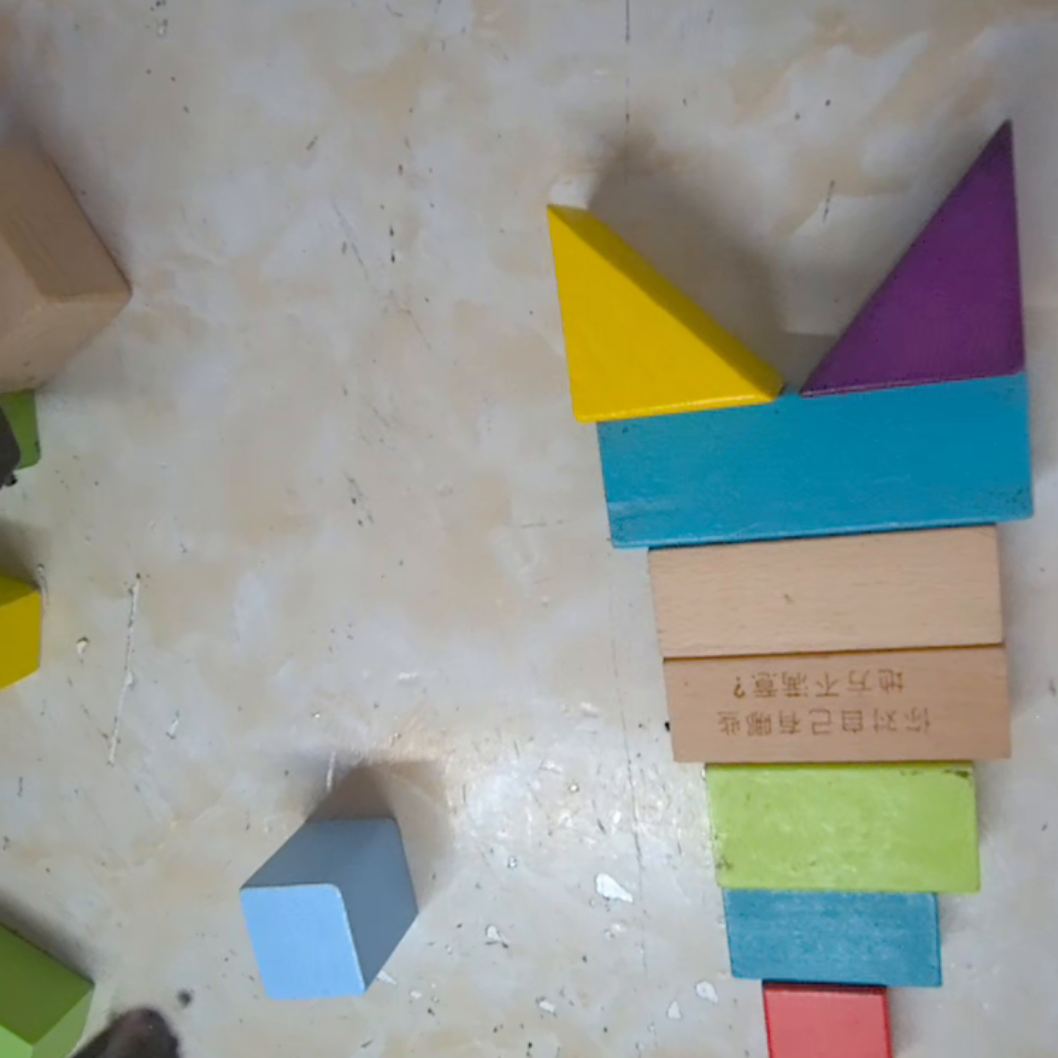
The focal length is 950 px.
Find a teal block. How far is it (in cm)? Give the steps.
Position in the image: (891, 455)
Edges: (605, 486), (1028, 447)
Apparent span = √((1028 - 605)² + (486 - 447)²) = 425 px
Physical span ≈ 8.9 cm
Depth = focal length × physical span / apparent span = 950 × 8.9 / 425 = 19.9 cm
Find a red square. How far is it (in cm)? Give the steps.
Position in the image: (824, 1023)
Edges: (769, 1046), (891, 1046)
Apparent span = 891 - 769 = 122 px
Physical span ≈ 2.9 cm
Depth = focal length × physical span / apparent span = 950 × 2.9 / 122 = 22.6 cm
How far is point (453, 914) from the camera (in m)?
0.267
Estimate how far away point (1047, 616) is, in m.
0.214
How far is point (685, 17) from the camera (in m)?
0.205
